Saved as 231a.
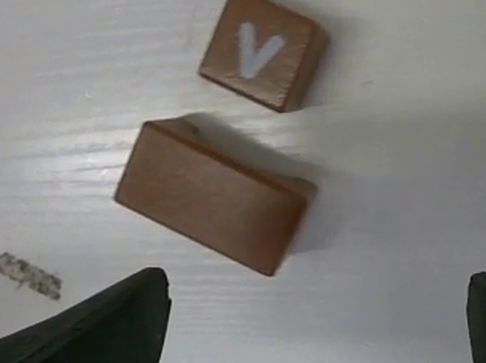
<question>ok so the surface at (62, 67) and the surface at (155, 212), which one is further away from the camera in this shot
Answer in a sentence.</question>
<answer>When the surface at (62, 67) and the surface at (155, 212) are compared by camera distance, the farther is the surface at (62, 67).</answer>
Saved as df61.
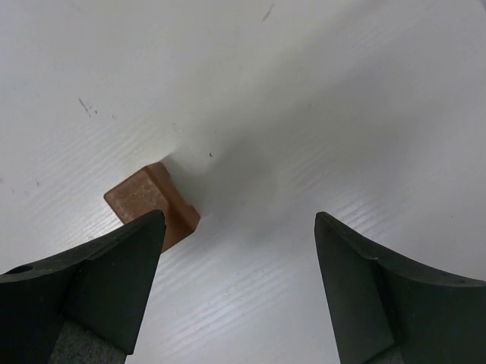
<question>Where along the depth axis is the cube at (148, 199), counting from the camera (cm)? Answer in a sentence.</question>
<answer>Along the camera's viewing axis, the cube at (148, 199) is 16.0 centimetres out.</answer>
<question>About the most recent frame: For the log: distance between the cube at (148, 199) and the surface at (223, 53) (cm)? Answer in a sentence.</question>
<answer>Measured point to point, the cube at (148, 199) and the surface at (223, 53) are 9.5 centimetres apart.</answer>
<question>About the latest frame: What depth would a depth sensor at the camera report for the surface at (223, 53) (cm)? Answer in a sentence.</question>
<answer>The distance between the lens and the surface at (223, 53) is 17.7 centimetres.</answer>
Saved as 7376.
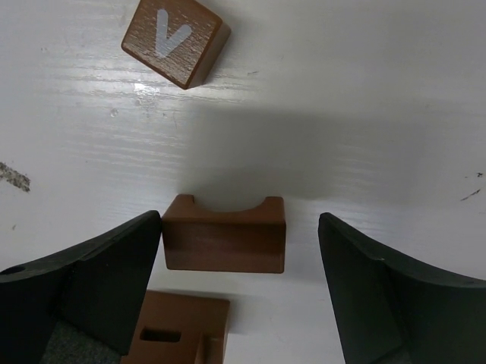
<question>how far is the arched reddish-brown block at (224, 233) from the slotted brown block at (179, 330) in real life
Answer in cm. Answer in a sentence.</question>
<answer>The slotted brown block at (179, 330) and the arched reddish-brown block at (224, 233) sit about 7.1 centimetres from each other.</answer>
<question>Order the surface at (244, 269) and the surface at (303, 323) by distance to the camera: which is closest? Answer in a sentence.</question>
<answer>When the surface at (244, 269) and the surface at (303, 323) are compared by distance to the camera, the closer is the surface at (244, 269).</answer>
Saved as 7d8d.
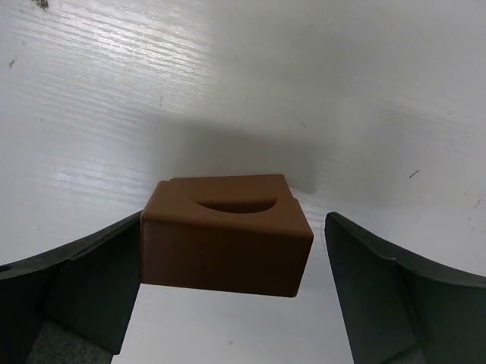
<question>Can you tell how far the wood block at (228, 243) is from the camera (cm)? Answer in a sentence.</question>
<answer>The camera is separated from the wood block at (228, 243) by 10.7 centimetres.</answer>
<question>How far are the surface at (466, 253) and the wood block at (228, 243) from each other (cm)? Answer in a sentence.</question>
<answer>The direct distance between the surface at (466, 253) and the wood block at (228, 243) works out to 16.5 centimetres.</answer>
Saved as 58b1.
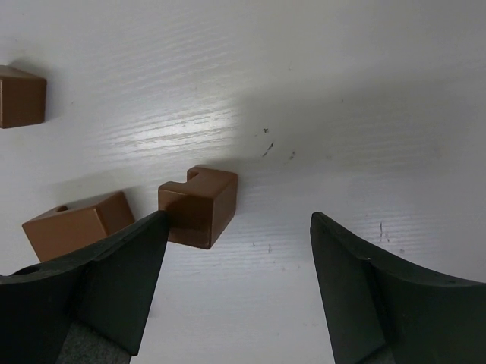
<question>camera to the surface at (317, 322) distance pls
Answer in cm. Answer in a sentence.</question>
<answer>The estimated depth of the surface at (317, 322) from the camera is 20.7 centimetres.</answer>
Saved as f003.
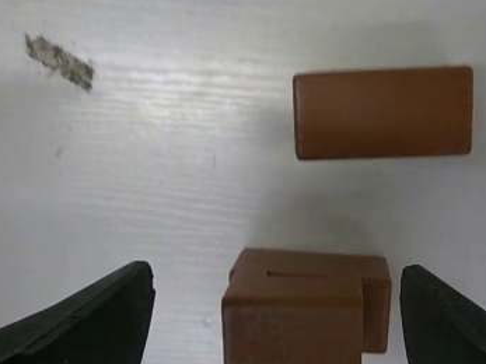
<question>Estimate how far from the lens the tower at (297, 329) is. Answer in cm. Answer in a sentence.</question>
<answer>The z-distance from the camera to the tower at (297, 329) is 16.8 centimetres.</answer>
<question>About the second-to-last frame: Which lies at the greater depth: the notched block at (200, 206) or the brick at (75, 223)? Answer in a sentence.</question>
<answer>For the notched block at (200, 206) versus the brick at (75, 223), the deeper object is the brick.</answer>
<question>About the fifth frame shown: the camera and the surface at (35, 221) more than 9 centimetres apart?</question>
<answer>yes</answer>
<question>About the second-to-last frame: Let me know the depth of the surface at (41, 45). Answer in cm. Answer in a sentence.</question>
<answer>The depth of the surface at (41, 45) is 18.1 centimetres.</answer>
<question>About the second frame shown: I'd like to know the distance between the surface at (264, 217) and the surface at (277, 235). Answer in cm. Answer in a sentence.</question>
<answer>The 3D distance between the surface at (264, 217) and the surface at (277, 235) comes to 1.5 centimetres.</answer>
